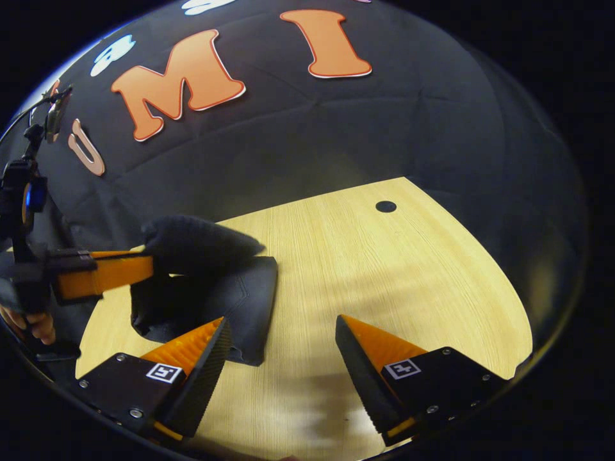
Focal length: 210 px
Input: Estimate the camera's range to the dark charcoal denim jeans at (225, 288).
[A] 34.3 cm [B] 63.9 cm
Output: A
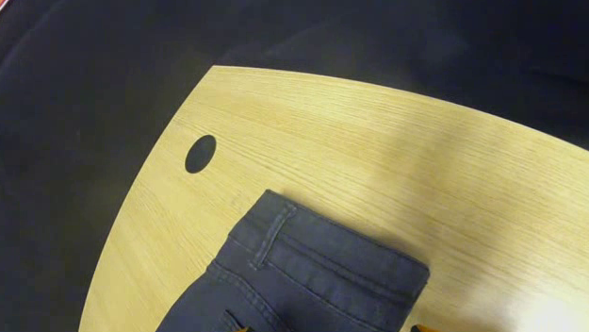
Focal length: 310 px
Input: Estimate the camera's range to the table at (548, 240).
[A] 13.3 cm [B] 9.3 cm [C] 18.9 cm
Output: A
